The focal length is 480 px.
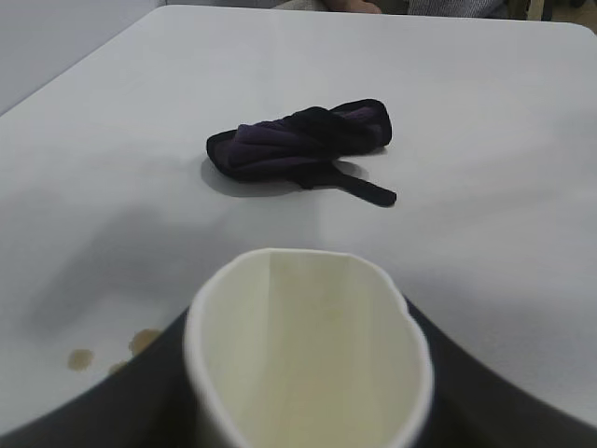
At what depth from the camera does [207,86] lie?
43.7 centimetres

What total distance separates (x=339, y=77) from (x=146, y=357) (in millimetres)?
391

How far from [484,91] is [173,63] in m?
0.29

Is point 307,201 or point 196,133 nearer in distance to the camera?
point 307,201

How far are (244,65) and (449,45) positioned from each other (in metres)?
0.21

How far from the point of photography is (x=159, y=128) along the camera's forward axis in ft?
1.25

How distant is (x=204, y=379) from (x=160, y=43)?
1.631 ft

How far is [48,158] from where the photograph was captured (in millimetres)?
349

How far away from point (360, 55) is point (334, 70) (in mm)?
44

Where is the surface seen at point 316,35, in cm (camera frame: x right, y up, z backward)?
(1.6, 19.4, -52.6)

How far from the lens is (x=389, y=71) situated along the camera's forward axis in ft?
1.47

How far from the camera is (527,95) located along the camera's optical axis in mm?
398

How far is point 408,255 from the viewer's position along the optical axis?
0.27 m

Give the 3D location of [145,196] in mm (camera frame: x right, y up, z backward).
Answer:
(-101, 10, -311)

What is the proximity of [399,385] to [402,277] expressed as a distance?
0.520 ft

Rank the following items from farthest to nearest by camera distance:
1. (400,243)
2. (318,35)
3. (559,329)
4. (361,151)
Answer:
1. (318,35)
2. (361,151)
3. (400,243)
4. (559,329)

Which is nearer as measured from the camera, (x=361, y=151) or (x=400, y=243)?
(x=400, y=243)

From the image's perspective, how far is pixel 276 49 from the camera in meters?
0.50

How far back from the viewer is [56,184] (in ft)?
1.06

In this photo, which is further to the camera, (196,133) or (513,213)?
(196,133)

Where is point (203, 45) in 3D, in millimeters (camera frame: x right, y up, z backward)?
(-105, 179, -515)

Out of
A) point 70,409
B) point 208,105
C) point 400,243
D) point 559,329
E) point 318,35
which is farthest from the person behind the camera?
point 318,35

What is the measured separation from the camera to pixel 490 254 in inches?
10.38
